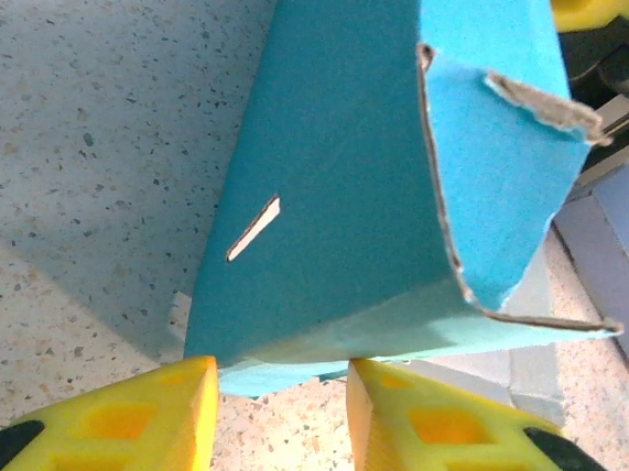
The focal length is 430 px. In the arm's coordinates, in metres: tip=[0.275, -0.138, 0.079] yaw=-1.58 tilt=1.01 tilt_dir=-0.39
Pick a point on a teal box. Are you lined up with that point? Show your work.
Teal box: pixel (404, 167)
Going straight down, the gripper lands at: (282, 382)
Error right in the image ≈ -0.011 m (measured parallel to the ground, though from here the point appears right of the landing spot)
Error up in the image ≈ 0.023 m
Image right, in the arm's axes = (cos(yaw), sin(yaw)) = (cos(-1.58), sin(-1.58)) = (-0.009, -1.000)
Image up, in the arm's axes = (-sin(yaw), cos(yaw)) = (1.000, -0.009)
Move = error right × image right + error up × image up = -0.011 × (-0.009, -1.000) + 0.023 × (1.000, -0.009) = (0.023, 0.011) m
Target = tip + move = (0.275, -0.138) + (0.023, 0.011) = (0.298, -0.127) m
Length of the move = √(0.023² + 0.011²) = 0.025 m
Lined up (within 0.02 m)? 0.025 ≥ 0.02, so no
